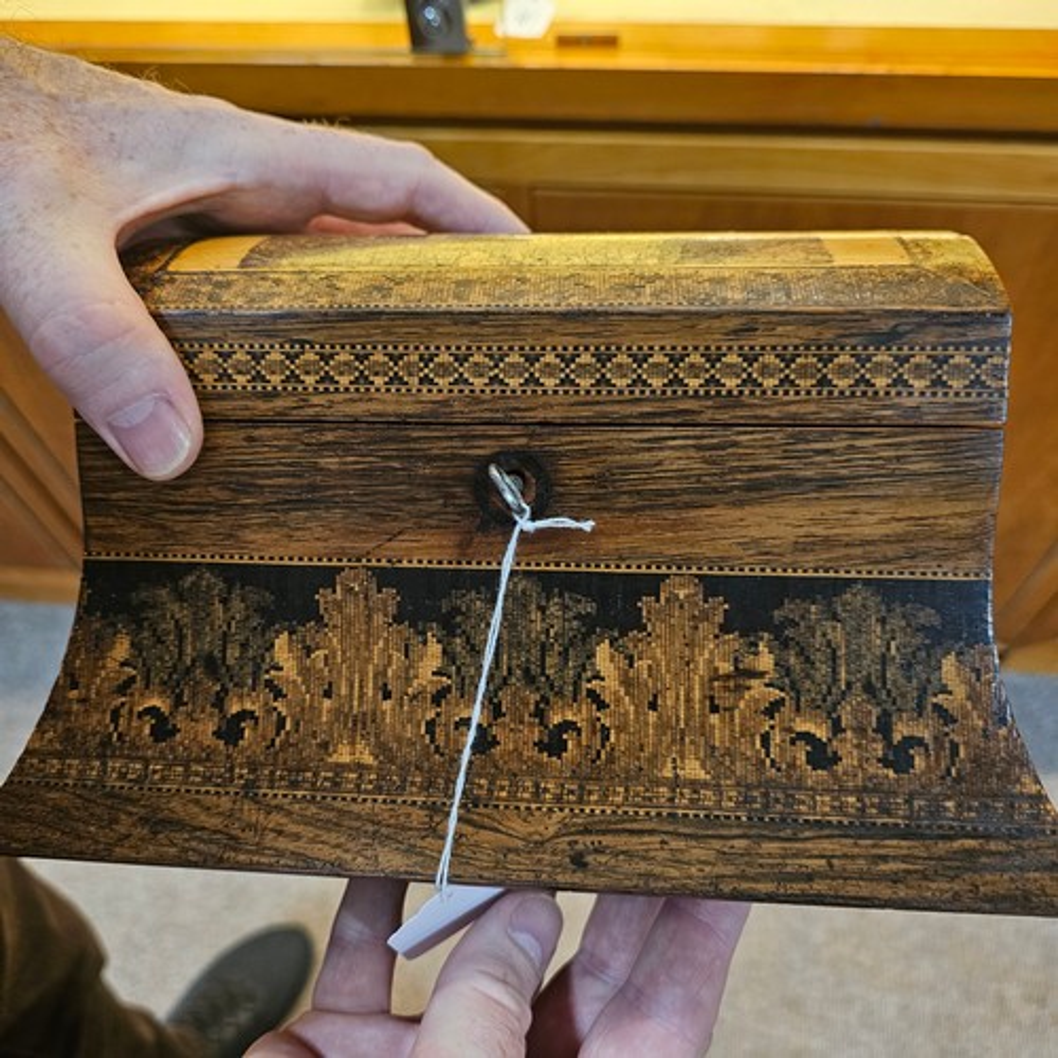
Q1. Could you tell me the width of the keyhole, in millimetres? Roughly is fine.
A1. ~15 millimetres

